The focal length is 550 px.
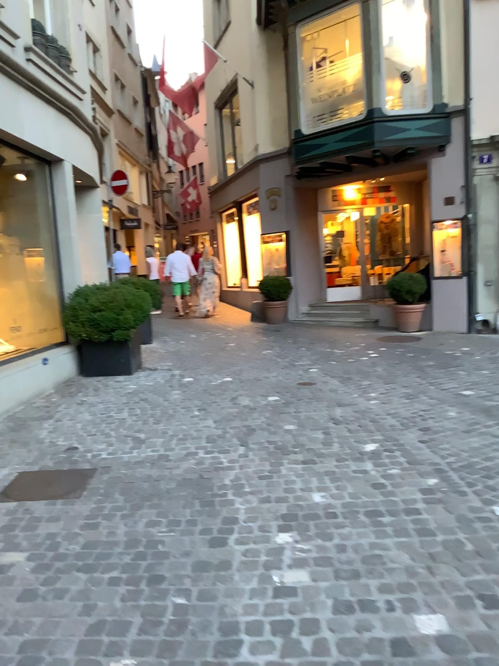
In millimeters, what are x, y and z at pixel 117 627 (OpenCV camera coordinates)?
(-473, 1084, 1988)

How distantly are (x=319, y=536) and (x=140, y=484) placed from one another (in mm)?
1238

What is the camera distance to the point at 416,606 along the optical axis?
206 cm

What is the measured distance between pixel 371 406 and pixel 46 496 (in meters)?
2.91

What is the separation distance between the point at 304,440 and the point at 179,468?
1.02m

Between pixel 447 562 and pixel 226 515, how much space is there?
1118 millimetres

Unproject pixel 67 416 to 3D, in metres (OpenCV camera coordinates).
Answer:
(-1.60, 0.80, 4.88)

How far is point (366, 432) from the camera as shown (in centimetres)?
424

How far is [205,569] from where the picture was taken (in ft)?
7.86

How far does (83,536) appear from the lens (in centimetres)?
273

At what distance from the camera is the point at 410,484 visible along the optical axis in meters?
3.21

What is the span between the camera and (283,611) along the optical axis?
2066 millimetres

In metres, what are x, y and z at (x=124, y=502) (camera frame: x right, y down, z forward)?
(-0.70, 1.00, 3.12)

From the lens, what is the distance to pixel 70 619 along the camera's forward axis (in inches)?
80.6

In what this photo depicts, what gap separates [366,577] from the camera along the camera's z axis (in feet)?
7.45

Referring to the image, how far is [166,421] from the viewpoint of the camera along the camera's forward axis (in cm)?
469
